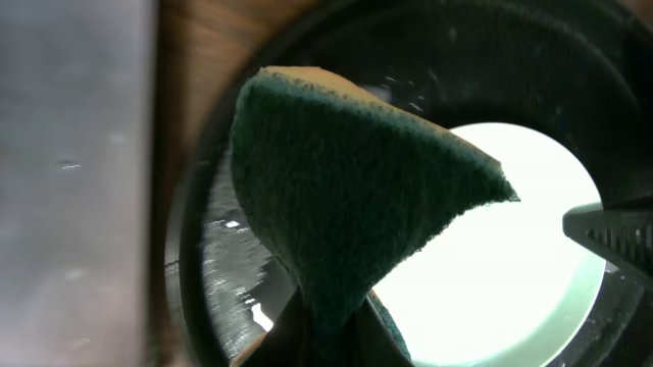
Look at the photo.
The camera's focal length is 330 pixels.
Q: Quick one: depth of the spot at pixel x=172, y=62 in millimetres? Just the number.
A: 182
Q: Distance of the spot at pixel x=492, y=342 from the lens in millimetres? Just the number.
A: 244
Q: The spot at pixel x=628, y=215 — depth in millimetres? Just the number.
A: 189
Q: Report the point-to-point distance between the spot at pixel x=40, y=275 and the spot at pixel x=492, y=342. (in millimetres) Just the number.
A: 300
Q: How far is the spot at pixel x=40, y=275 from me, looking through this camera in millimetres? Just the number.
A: 189
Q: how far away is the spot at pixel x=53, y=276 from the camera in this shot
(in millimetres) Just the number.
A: 190
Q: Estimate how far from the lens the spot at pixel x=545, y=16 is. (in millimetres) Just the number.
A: 202
